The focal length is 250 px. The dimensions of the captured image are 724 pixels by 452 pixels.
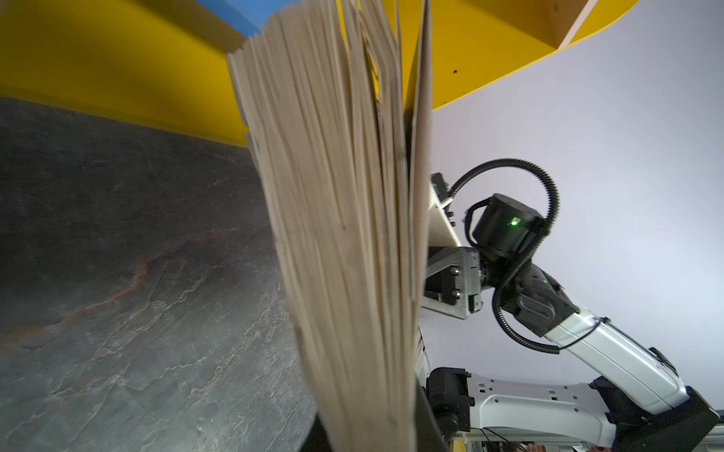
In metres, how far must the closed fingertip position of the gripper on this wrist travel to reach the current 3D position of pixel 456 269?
0.186

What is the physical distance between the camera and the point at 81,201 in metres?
0.174

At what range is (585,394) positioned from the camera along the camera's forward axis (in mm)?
397

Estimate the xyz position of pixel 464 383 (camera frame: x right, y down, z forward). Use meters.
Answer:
(0.172, 0.265, 0.449)

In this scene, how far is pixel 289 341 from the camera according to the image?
1.005 ft

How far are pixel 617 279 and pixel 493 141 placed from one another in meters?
0.438

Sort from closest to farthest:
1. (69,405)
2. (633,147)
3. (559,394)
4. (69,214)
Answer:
(69,405) < (69,214) < (559,394) < (633,147)

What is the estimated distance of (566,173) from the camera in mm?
642

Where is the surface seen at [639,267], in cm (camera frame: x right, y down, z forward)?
(65.4, 10.0, 61.0)

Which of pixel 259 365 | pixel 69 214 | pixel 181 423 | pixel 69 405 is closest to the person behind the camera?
pixel 69 405

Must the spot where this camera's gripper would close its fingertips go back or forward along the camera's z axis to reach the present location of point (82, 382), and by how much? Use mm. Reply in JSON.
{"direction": "forward", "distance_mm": 59}

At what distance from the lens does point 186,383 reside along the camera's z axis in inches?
7.89

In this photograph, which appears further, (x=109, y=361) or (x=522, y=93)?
(x=522, y=93)

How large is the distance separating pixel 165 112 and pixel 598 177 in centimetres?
84.5

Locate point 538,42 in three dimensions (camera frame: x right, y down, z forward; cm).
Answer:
(23.5, -23.1, 34.8)

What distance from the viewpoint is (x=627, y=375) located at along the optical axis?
1.092 ft

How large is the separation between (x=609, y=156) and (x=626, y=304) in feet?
1.115

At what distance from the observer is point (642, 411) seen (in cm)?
34.9

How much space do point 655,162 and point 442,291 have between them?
0.699 m

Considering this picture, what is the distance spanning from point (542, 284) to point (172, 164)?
438 millimetres

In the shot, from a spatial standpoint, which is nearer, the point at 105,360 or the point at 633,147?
the point at 105,360

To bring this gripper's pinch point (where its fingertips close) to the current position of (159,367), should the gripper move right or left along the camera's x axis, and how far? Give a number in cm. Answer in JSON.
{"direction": "left", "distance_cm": 15.3}

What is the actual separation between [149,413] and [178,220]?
137 millimetres

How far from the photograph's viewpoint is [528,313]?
0.315 m

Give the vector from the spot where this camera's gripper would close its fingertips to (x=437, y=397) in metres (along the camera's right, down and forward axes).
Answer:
(0.121, 0.227, 0.338)

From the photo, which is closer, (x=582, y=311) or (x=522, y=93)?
(x=582, y=311)

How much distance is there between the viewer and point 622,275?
621 mm
